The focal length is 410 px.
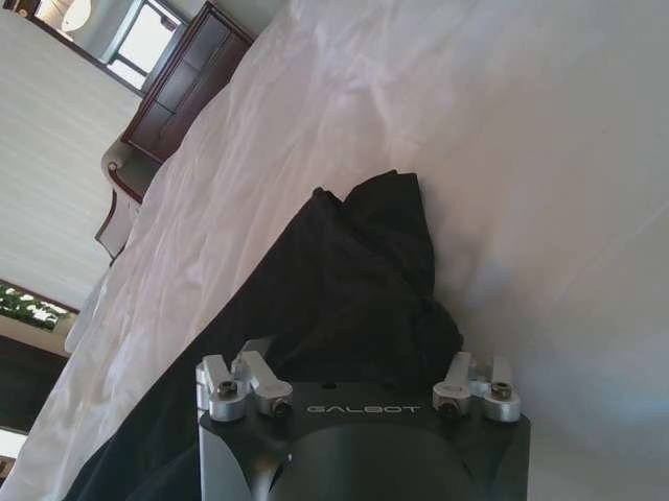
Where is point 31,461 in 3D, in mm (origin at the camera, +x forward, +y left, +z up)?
(620, 454, -317)

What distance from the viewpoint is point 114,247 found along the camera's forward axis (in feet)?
12.26

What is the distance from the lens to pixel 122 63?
121.87 inches

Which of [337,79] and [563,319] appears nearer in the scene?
[563,319]

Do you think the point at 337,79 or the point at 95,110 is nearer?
the point at 337,79

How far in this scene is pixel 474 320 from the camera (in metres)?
0.19

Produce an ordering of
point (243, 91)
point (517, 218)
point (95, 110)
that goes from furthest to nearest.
1. point (95, 110)
2. point (243, 91)
3. point (517, 218)

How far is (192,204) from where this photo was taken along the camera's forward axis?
2.367 ft

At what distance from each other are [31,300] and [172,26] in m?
3.87

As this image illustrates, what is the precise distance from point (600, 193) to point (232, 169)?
0.55 meters

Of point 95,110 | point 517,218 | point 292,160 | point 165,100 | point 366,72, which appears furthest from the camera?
point 95,110

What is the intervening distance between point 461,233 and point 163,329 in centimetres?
40.9

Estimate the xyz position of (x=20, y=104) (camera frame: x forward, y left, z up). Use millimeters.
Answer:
(3135, 2387, 1154)

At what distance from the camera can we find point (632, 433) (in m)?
0.12

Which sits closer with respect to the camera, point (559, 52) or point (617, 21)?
point (617, 21)

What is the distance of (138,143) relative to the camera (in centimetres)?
301.2

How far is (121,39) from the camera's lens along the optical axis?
3.01 metres

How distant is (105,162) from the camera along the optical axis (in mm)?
2791

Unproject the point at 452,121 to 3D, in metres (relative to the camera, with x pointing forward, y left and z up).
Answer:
(0.269, -0.080, 0.087)

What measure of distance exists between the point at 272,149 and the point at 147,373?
0.32m

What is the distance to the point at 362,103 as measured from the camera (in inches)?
15.63

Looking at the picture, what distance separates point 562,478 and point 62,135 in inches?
158.26

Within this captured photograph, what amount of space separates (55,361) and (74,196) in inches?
81.07
